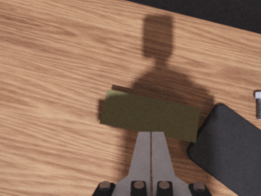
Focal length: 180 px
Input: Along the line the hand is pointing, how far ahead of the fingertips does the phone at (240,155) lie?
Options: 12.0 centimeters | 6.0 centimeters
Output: 6.0 centimeters
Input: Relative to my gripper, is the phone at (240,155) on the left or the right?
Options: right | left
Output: right
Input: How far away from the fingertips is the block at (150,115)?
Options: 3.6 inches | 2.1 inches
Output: 2.1 inches
